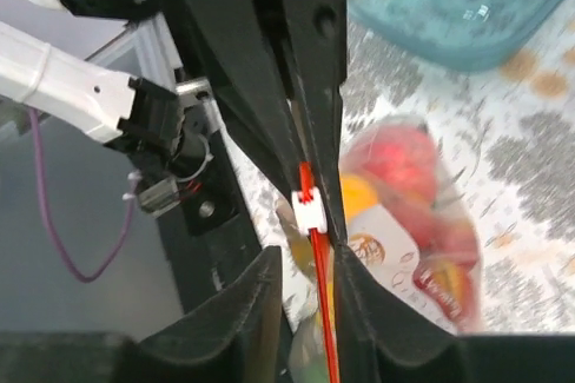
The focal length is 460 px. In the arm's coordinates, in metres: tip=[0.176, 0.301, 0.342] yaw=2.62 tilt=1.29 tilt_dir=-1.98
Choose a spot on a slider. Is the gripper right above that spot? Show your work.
Slider: pixel (306, 211)
Going straight down, the gripper lands at: (440, 342)
Gap right in the image ≈ -0.001 m
Gap up in the image ≈ 0.016 m
Image right, in the arm's axes = (cos(yaw), sin(yaw)) = (cos(2.62), sin(2.62)) = (-0.867, 0.498)
Image up, in the arm's axes = (-sin(yaw), cos(yaw)) = (-0.498, -0.867)
Move = gap right × image right + gap up × image up = -0.001 × (-0.867, 0.498) + 0.016 × (-0.498, -0.867) = (-0.007, -0.014) m
Target = tip + move = (0.176, 0.301) + (-0.007, -0.014) = (0.169, 0.287) m
Distance to move = √((-0.007)² + (-0.014)²) = 0.016 m
Lined up (within 0.02 m)? 0.016 < 0.02, so yes
